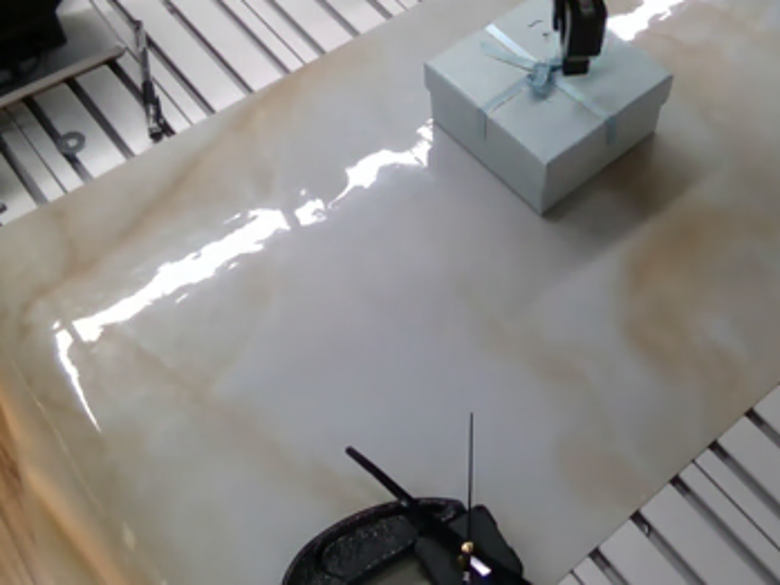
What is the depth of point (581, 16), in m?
0.742
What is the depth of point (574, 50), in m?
0.781
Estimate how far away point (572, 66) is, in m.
0.817
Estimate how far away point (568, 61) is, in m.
0.823
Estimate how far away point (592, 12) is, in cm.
73.9
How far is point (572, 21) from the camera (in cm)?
74.4
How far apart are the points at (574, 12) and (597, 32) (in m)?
0.030
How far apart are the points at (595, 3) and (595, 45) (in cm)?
4.5
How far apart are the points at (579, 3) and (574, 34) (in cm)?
2.9
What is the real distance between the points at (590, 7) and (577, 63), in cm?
8.4
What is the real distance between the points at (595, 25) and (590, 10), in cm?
1.7
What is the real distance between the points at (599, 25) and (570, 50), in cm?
3.5
